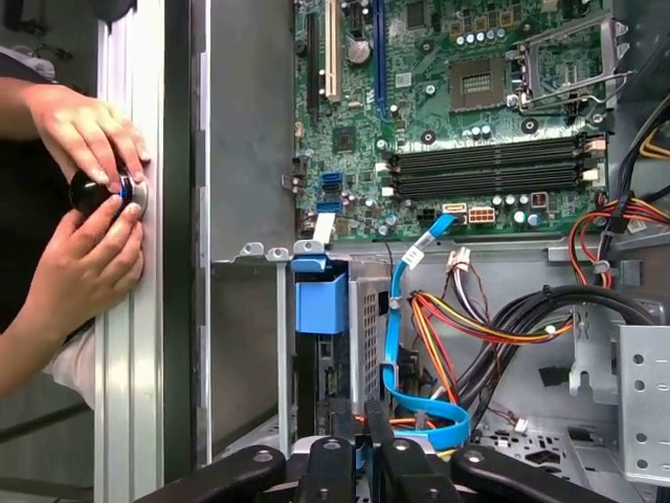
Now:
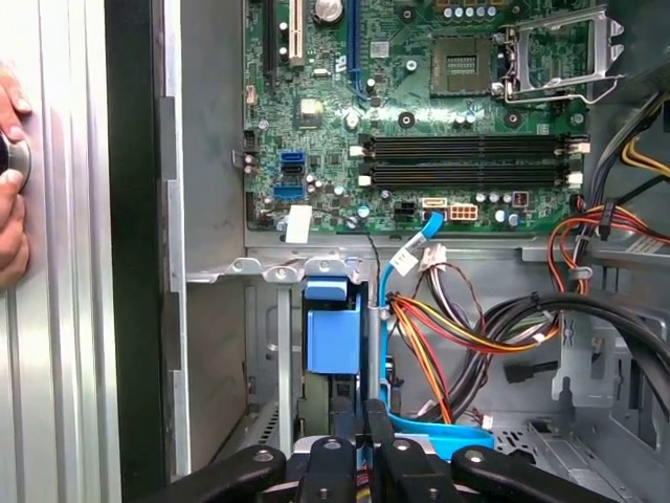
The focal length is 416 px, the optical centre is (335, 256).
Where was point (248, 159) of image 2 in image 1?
[295, 181]
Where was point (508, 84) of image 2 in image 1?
[522, 94]
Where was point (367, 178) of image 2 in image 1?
[390, 189]
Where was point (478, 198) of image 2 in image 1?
[495, 201]
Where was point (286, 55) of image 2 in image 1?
[324, 94]
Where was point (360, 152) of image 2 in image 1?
[384, 167]
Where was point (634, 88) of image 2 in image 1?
[653, 82]
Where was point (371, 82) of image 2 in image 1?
[393, 107]
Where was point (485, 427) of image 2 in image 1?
[517, 429]
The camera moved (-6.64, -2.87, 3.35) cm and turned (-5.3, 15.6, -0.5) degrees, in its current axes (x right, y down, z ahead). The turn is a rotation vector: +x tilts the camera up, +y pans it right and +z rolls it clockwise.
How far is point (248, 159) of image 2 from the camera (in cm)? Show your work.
Match in image 1: (295, 181)
Lens distortion: small
Corrected for the turn = (295, 181) rotated by (5.3, -15.6, 0.5) degrees = (173, 133)
Parallax in x = 173 - 248 = -75 px
Pixels from centre = 173 - 335 = -162 px
Depth = (focal length × move right - pixels from centre × move ahead) / parallax = (416 × (-6.64) - (-162) × 3.35) / (-75) = (-2762.24 - (-542.7)) / (-75) = -2219.54 / (-75) = 29.6 cm
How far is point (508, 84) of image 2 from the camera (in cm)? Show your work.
Match in image 1: (522, 94)
Lens distortion: small
Corrected for the turn = (522, 94) rotated by (5.3, -15.6, 0.5) degrees = (404, 64)
Parallax in x = 404 - 508 = -104 px
Pixels from centre = 404 - 335 = 69 px
Depth = (focal length × move right - pixels from centre × move ahead) / parallax = (416 × (-6.64) - 69 × 3.35) / (-104) = (-2762.24 - 231.15) / (-104) = -2993.39 / (-104) = 28.8 cm
